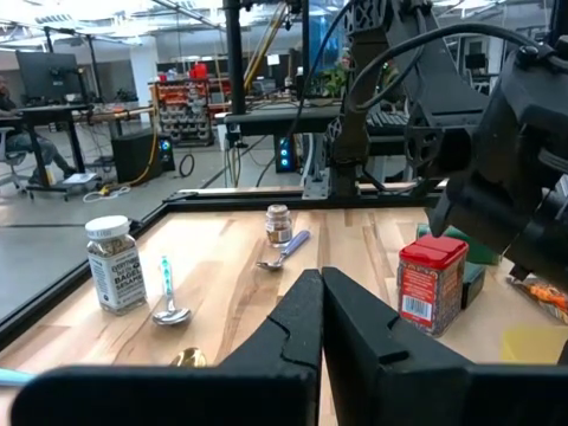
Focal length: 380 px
From the camera, how far is point (187,162)? Reply in plain English.
Maybe 4.86m.

What is the depth value of point (102,208)? Reply in plain English.
About 3.71m from the camera.

Roughly how far is point (465,194) from point (62,208) in the actual scene? Reply in plain English.
It comes to 4.23m.

Seen from the camera, which is farther off, point (450,79) or point (543,199)? Reply in plain English.
Point (450,79), by depth.

What depth would a depth sensor at the camera report for point (148,110)? Reply in plain English.
Its depth is about 4.79m.

